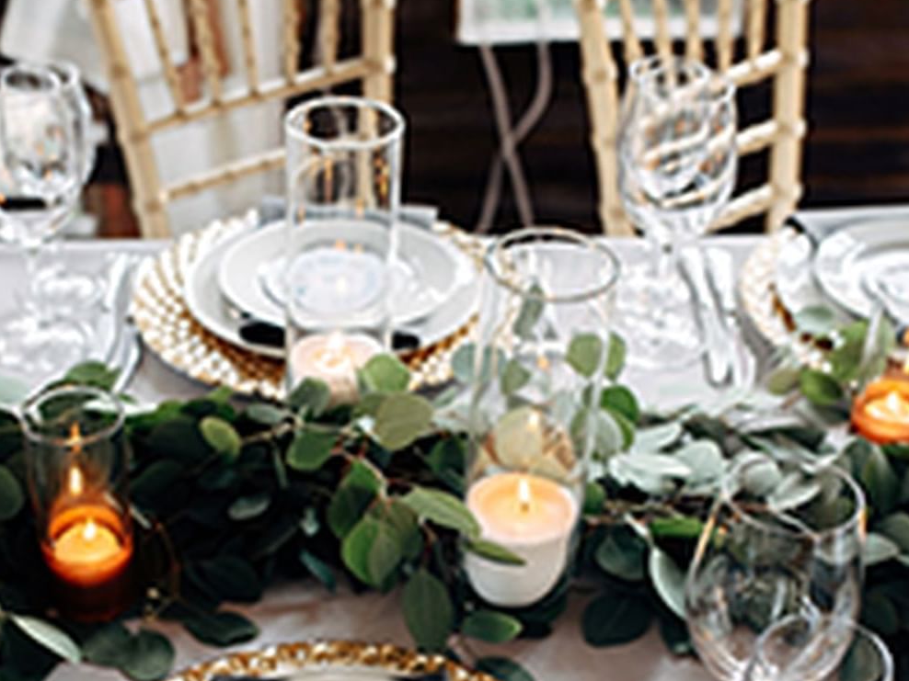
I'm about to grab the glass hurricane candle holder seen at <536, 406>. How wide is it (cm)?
About 7.9 cm across.
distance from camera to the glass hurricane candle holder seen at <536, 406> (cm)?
It's about 155.7 cm away.
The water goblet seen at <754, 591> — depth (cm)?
Depth: 144.4 cm.
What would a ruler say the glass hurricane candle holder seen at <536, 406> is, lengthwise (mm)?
Around 234 mm, longest side.
